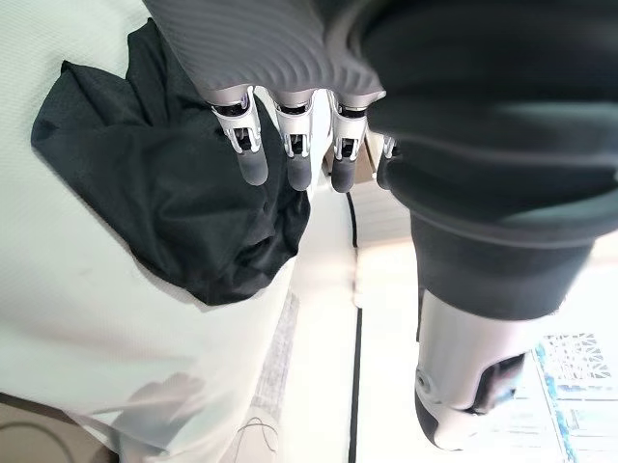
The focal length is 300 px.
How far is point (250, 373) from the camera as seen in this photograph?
17.86 inches

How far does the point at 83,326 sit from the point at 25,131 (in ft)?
0.560

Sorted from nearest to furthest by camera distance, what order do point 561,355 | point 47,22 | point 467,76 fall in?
point 467,76 < point 47,22 < point 561,355

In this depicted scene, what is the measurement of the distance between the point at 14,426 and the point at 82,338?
5.82 inches

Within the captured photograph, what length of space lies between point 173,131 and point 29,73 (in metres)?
0.110

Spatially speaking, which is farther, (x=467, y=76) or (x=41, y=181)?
(x=41, y=181)

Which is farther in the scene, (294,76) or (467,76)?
(294,76)

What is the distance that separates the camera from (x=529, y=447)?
1.705m

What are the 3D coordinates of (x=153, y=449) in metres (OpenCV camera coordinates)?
(-0.212, 0.262, 0.392)

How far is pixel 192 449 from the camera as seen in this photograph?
0.425 m

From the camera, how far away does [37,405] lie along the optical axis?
0.330 metres

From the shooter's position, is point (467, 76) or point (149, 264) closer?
point (467, 76)

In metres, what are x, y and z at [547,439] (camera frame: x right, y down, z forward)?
(1.305, 1.083, 1.697)

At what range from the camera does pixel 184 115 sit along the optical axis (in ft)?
1.065

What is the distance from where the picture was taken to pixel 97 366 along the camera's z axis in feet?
1.017

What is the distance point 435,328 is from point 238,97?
0.291ft

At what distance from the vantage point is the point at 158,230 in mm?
288

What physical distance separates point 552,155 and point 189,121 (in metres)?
0.353

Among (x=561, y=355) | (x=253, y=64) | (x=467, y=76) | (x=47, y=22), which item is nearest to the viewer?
(x=467, y=76)

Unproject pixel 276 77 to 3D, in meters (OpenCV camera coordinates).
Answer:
(-0.010, -0.042, 0.075)

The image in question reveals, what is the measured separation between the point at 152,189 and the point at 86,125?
0.066m

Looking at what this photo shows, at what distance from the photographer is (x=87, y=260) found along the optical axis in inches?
10.39

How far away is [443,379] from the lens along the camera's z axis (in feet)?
0.215
